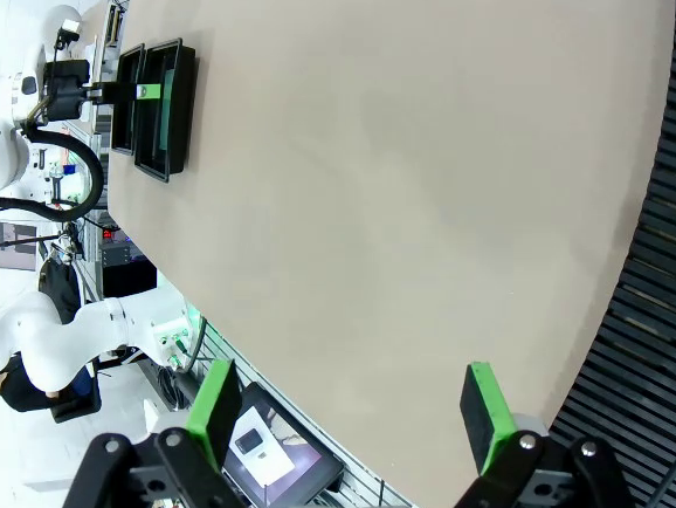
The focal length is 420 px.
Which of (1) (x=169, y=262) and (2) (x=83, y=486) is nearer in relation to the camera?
(2) (x=83, y=486)

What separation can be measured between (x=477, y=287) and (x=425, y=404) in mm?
107

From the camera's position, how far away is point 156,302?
86.9 cm

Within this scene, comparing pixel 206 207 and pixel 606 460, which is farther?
pixel 206 207

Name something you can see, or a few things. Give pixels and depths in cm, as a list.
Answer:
- rack (673, 256): 16.3 cm

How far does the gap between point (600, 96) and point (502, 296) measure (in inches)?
5.47

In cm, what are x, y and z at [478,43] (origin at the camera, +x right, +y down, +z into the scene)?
(9.1, -13.7, 23.9)

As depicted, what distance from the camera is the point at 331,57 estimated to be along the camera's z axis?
1.085ft

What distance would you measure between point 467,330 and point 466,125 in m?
0.138

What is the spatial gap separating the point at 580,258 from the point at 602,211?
31mm

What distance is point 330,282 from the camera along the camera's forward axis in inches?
14.42

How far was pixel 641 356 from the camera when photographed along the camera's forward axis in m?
0.176

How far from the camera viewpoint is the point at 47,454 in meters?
2.098

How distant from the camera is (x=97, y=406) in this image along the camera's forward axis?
7.365 ft

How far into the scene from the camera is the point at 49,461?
2.060 metres

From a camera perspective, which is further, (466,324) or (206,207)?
(206,207)

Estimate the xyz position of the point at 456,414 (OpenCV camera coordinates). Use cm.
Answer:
(8.9, 12.0, 29.0)

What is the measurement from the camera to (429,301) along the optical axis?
0.972 ft
